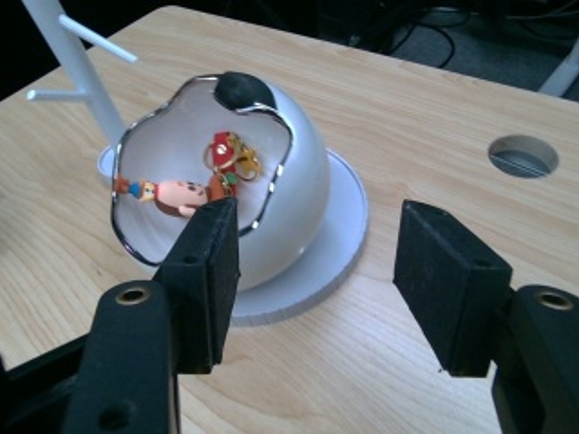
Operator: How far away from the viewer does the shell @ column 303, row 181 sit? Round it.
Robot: about 20 centimeters
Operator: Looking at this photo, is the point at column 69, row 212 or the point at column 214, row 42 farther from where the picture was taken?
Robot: the point at column 214, row 42
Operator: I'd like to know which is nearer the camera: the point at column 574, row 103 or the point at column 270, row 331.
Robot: the point at column 270, row 331
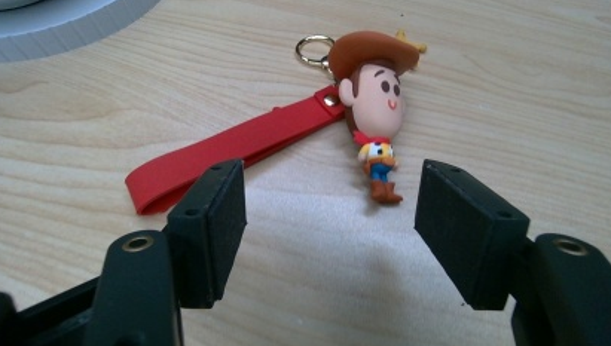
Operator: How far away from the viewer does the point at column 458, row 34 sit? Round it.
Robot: about 19 centimeters
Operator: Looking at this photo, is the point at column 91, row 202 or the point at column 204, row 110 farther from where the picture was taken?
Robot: the point at column 204, row 110
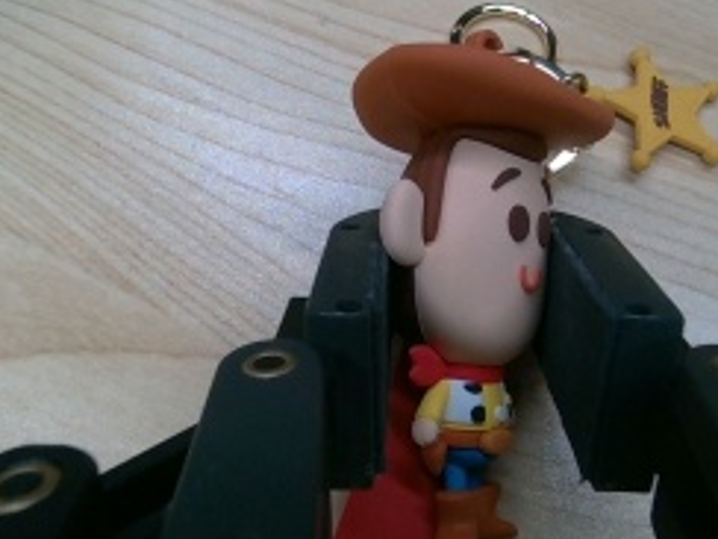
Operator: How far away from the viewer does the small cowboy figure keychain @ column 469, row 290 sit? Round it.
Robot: about 8 centimeters
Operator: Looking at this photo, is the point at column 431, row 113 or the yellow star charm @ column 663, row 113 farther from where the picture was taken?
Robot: the yellow star charm @ column 663, row 113
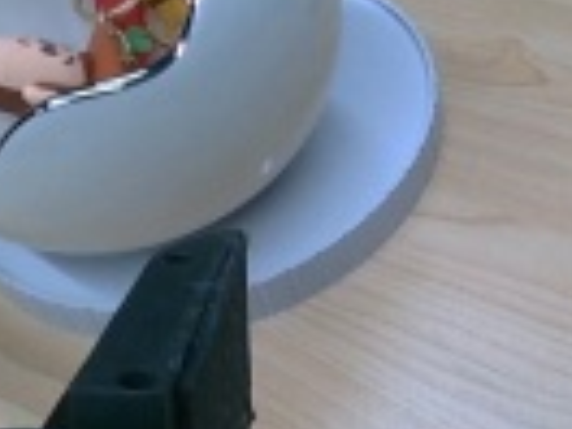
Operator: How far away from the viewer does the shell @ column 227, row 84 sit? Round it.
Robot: about 23 centimeters
